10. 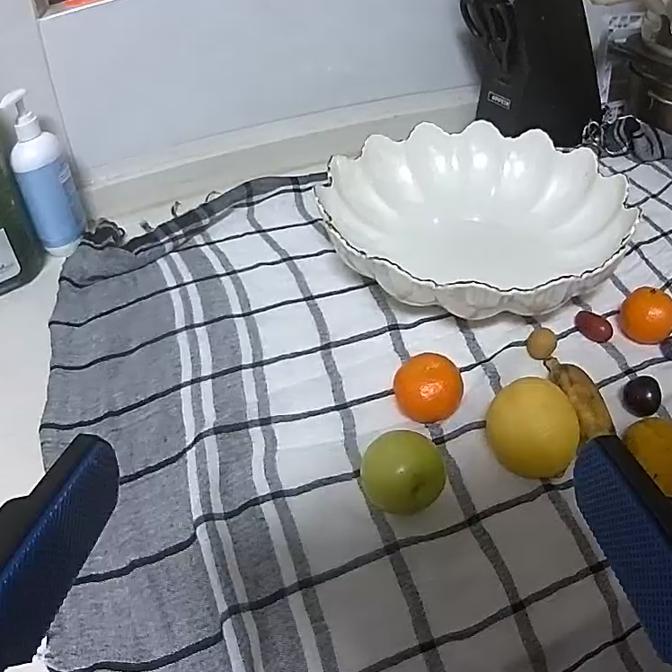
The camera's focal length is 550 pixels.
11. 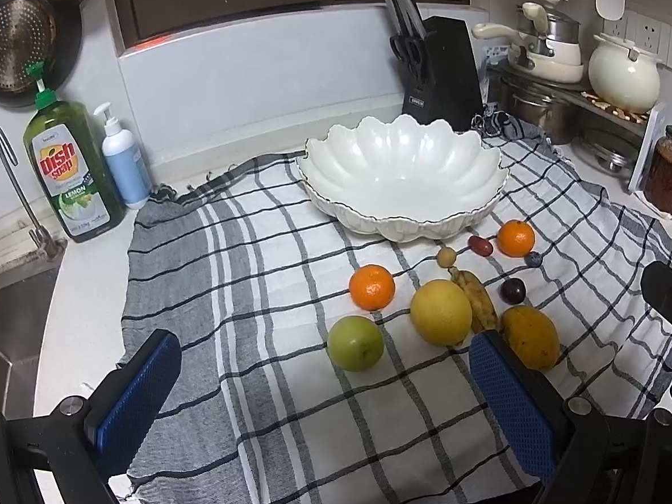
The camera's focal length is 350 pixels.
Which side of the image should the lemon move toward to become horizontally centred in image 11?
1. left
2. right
1. left
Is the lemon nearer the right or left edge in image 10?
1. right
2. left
1. right
